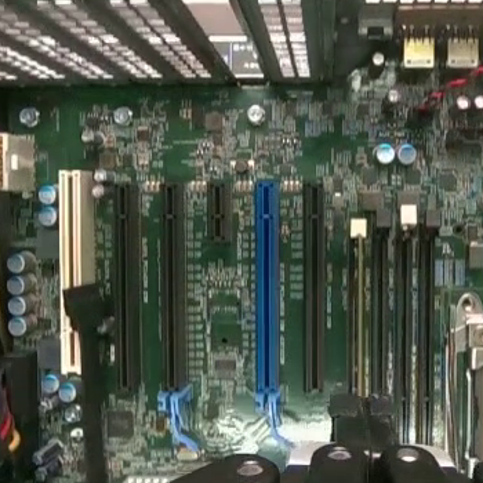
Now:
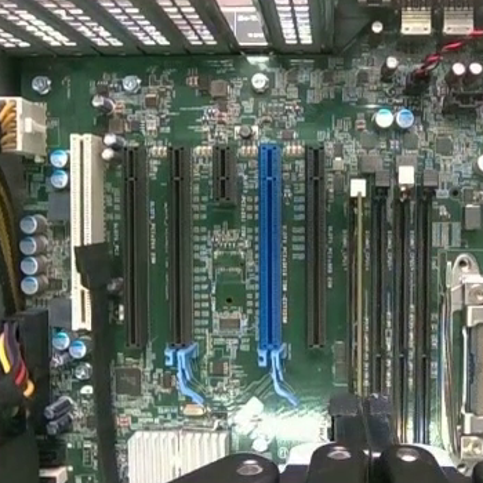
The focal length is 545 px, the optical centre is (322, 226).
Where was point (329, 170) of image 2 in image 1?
[328, 206]
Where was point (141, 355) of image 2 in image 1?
[133, 397]
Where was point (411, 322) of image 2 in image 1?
[414, 364]
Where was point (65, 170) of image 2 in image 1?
[54, 207]
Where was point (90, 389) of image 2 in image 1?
[80, 432]
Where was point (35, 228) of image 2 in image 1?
[22, 267]
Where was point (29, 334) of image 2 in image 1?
[17, 378]
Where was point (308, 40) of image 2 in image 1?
[306, 74]
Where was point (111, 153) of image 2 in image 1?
[101, 191]
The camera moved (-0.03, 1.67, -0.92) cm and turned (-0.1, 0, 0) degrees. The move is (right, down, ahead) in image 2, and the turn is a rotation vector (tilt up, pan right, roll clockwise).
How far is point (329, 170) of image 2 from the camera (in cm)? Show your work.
Same point in image 1: (328, 206)
Lens distortion: small
Corrected for the turn = (328, 206) rotated by (0.1, 0, 0) degrees = (328, 205)
Disparity in y = 205 - 170 = 35 px
Pixels from centre = 205 - 226 = -21 px
Depth = (focal length * move down - pixels from centre * move ahead) / disparity = (545 * 1.67 - (-21) * (-0.92)) / 35 = (910.15 - 19.32) / 35 = 890.83 / 35 = 25.5 cm
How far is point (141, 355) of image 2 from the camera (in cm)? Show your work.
Same point in image 1: (133, 397)
Lens distortion: small
Corrected for the turn = (133, 397) rotated by (0.1, 0, 0) degrees = (133, 396)
Disparity in y = 396 - 355 = 41 px
Pixels from centre = 396 - 226 = 170 px
Depth = (focal length * move down - pixels from centre * move ahead) / disparity = (545 * 1.67 - 170 * (-0.92)) / 41 = (910.15 - (-156.4)) / 41 = 1066.55 / 41 = 26.0 cm
